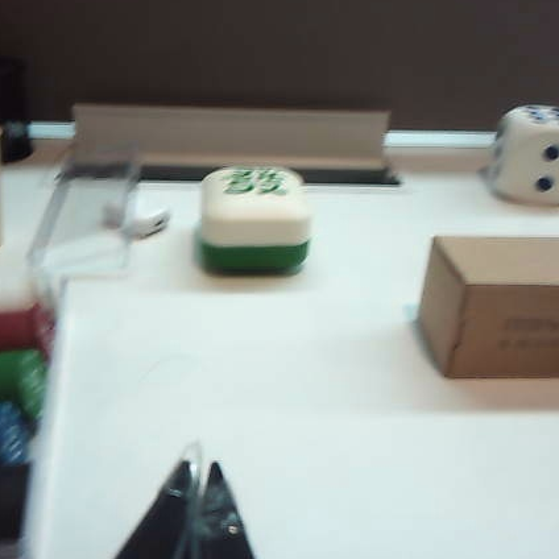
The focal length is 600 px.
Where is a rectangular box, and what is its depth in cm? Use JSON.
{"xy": [512, 307], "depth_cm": 35.4}
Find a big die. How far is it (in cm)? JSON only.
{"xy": [543, 149], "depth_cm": 59.4}
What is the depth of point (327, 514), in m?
0.286
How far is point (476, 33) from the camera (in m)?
0.703
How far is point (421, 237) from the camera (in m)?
0.545
